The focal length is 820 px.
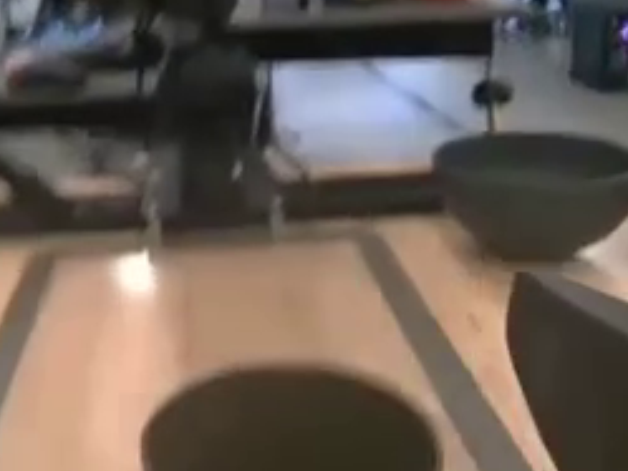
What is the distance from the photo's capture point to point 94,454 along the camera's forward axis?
420 millimetres

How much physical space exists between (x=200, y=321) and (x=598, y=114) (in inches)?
170.05

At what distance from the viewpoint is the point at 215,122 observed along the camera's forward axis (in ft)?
2.315

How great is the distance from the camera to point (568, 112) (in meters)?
4.566

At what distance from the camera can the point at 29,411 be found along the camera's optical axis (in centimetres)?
45.5

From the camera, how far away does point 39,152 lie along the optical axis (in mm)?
977

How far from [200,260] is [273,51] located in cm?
43.4

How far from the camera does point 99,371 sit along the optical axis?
49.8cm

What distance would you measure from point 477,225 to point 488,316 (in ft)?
0.318

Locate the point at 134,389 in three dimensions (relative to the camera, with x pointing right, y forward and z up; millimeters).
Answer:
(-105, 478, -90)

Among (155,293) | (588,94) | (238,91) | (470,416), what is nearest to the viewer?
(470,416)

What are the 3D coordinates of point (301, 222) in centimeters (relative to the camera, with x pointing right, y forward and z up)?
(-1.4, 73.5, 1.2)

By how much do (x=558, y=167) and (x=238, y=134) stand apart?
263 millimetres

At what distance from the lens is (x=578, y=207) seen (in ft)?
1.994

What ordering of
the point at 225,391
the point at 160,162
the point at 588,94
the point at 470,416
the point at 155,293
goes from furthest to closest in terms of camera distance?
the point at 588,94 → the point at 160,162 → the point at 155,293 → the point at 470,416 → the point at 225,391

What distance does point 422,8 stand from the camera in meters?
1.045

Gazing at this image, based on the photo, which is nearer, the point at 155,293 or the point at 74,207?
the point at 155,293

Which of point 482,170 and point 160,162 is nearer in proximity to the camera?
point 482,170

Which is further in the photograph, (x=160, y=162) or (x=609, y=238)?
(x=160, y=162)

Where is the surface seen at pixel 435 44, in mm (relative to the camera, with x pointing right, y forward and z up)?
(141, 1013, 231)

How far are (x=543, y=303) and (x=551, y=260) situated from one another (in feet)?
1.849

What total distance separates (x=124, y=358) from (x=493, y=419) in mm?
216

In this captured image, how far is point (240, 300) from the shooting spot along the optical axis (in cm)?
59.2
